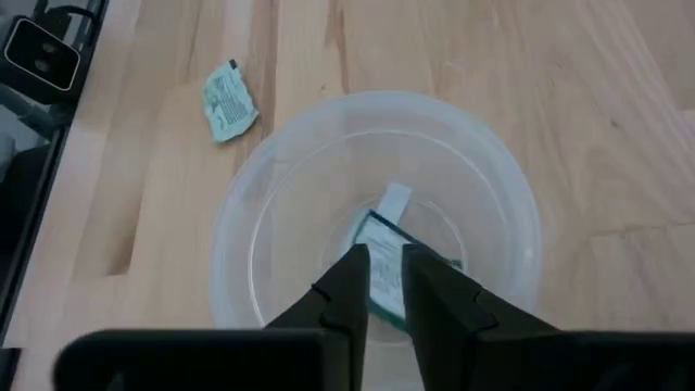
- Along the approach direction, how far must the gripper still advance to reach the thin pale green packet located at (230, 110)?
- 0.132m
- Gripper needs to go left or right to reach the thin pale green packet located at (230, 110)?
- left
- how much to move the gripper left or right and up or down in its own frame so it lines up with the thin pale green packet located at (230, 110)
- 0.086m to the left, 0.030m up
